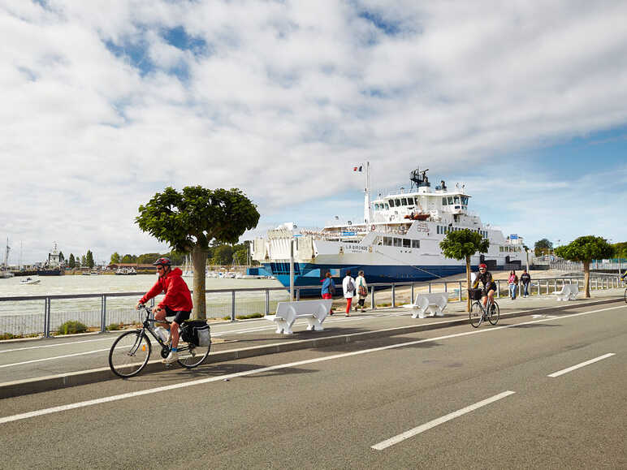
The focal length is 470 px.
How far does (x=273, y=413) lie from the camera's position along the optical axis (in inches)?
196

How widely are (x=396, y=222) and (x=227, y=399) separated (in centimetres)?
3875

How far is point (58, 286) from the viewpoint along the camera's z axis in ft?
259

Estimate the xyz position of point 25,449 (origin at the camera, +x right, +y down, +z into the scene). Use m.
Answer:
(-2.47, 1.84, 4.01)

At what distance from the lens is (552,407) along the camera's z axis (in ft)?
16.8

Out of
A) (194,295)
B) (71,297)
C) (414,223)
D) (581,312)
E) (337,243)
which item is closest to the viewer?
(194,295)

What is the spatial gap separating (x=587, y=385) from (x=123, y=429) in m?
5.62

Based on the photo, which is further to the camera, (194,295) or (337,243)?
(337,243)

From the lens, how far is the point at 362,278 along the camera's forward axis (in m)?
18.1

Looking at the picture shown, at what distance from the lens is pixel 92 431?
446cm

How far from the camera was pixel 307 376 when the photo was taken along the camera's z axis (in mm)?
6816

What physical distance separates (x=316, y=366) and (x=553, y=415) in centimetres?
365

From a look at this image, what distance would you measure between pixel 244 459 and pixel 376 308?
16021 millimetres

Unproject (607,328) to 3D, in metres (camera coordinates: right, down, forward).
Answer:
(7.65, 2.43, 12.13)

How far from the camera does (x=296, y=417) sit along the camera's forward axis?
4844mm

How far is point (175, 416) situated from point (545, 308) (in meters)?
16.7

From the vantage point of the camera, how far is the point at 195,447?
13.2ft

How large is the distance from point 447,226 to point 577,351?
123 feet

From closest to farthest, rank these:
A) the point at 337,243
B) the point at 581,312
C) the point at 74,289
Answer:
1. the point at 581,312
2. the point at 337,243
3. the point at 74,289

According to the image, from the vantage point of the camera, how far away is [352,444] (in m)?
4.08

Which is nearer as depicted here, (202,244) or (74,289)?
(202,244)

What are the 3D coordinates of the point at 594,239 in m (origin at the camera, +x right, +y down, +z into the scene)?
(14.58, 0.25, 24.28)
